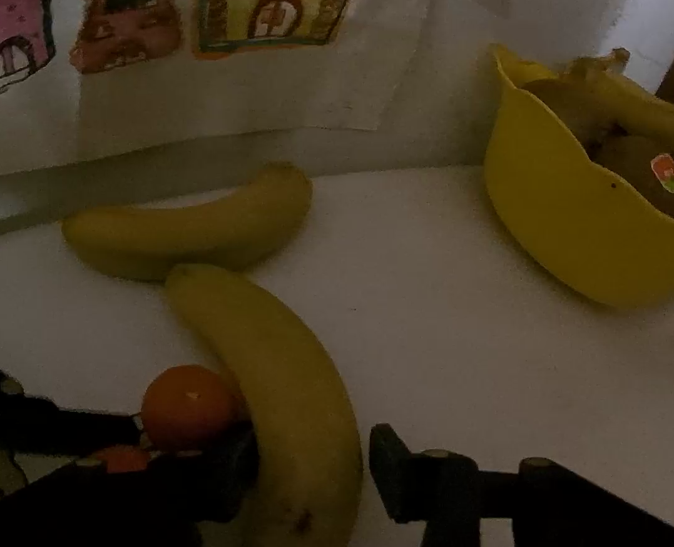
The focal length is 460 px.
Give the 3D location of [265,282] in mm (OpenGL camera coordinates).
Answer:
(-34, -4, -220)

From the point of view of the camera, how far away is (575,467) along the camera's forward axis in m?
0.19

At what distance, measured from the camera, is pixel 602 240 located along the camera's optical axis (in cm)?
22.7

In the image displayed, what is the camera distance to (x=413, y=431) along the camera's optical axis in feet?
0.61

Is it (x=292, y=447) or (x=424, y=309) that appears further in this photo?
(x=424, y=309)

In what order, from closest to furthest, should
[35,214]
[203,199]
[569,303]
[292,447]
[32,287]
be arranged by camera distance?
1. [292,447]
2. [32,287]
3. [35,214]
4. [203,199]
5. [569,303]

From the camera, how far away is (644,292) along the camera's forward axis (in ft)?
0.81

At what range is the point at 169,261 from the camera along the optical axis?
0.19 metres

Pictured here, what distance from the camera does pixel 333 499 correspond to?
0.13 metres

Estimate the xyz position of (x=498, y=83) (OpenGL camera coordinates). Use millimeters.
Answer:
(123, 147, -319)

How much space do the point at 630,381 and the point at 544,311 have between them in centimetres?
7.5

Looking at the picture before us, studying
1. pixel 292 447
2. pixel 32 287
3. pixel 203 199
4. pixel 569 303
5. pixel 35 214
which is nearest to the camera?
pixel 292 447

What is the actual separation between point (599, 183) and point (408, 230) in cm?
11.7

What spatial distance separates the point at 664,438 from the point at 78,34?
37.7 centimetres

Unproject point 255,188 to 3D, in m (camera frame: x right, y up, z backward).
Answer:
(-0.040, 0.043, -0.227)

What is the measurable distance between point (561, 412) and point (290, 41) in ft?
0.77

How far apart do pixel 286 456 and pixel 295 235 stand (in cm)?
13.6

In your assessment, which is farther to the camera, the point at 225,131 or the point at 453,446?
the point at 225,131

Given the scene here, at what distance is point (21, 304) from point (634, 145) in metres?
0.32

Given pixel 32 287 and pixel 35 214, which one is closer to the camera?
pixel 32 287

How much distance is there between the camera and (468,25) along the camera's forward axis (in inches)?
10.52

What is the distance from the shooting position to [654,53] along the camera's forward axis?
1.004ft

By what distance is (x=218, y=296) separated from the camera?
0.17 meters
